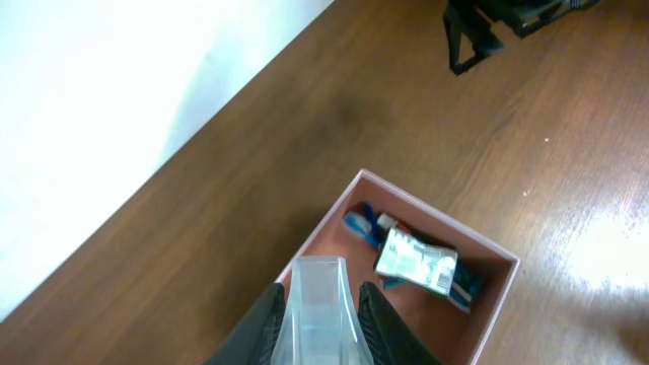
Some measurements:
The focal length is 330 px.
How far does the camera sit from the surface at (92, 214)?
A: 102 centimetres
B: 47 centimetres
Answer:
B
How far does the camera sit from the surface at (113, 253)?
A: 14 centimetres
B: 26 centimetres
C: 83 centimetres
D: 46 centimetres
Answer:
D
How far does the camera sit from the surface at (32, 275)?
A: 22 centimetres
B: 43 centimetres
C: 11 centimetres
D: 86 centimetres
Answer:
B
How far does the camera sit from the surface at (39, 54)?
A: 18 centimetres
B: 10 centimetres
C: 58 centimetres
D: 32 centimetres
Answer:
D
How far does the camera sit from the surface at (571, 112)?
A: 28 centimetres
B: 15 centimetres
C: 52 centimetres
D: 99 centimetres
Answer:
C
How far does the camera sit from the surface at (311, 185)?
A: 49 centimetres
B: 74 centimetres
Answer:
A
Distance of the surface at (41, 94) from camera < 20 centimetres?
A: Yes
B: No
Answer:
B
